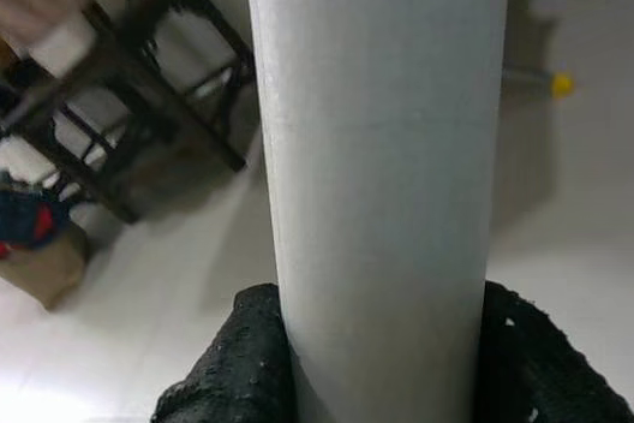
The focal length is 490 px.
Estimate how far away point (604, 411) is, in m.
0.06
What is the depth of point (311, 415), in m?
0.08
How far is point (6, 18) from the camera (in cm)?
73.9
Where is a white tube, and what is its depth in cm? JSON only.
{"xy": [380, 64], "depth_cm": 5.7}
